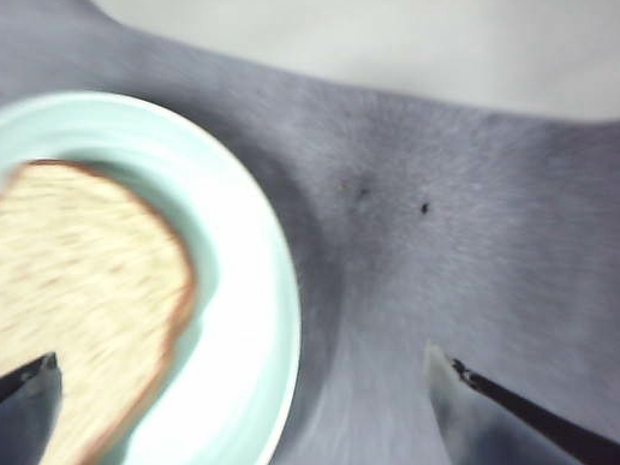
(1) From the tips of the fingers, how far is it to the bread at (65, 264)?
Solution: The fingertips are 0.12 m from the bread at (65, 264).
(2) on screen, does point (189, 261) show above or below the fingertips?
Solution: In the shot, point (189, 261) is above the fingertips.
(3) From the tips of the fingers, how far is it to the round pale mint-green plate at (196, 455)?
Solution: The fingertips are 0.11 m from the round pale mint-green plate at (196, 455).
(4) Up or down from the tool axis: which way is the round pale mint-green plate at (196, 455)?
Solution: In the end effector's frame, pointing straight at the round pale mint-green plate at (196, 455) requires the gripper to move down.
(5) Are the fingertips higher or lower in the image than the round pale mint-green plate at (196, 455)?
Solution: In the image, the fingertips appear higher than the round pale mint-green plate at (196, 455).
